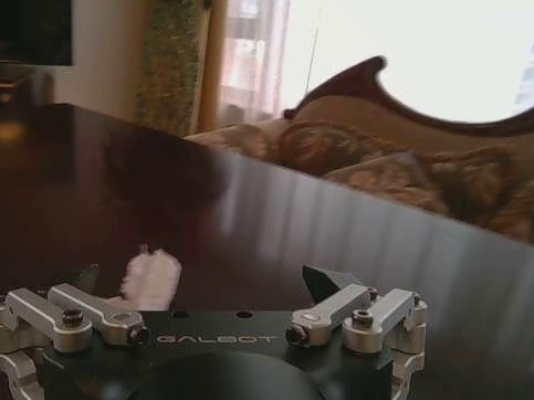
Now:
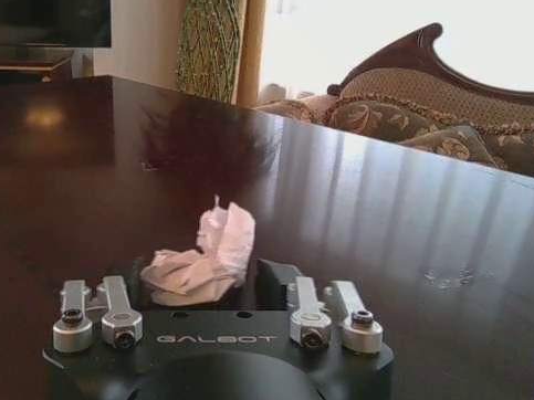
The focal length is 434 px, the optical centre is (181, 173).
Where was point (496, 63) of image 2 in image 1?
[435, 93]
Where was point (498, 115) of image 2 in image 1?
[433, 143]
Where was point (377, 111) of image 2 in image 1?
[326, 137]
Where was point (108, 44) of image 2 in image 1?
[70, 63]
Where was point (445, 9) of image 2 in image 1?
[389, 41]
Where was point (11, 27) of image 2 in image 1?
out of view
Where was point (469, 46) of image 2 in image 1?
[411, 77]
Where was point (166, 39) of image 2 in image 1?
[128, 58]
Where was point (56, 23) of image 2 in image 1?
[18, 41]
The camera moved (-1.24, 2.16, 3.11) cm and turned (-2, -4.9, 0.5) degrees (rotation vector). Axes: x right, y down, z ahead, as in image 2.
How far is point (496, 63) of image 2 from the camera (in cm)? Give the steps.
In image 1: (435, 93)
Lens distortion: small
Without the rotation = (435, 93) rotated by (2, 4.9, -0.5) degrees = (489, 70)
Shift in x = 489 - 496 = -7 px, too small to triangulate
Depth ≈ 180.0 cm
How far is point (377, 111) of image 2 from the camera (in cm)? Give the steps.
In image 1: (326, 137)
Lens distortion: small
Without the rotation = (326, 137) rotated by (2, 4.9, -0.5) degrees = (369, 119)
Shift in x = 369 - 377 = -8 px, too small to triangulate
Depth ≈ 137.8 cm
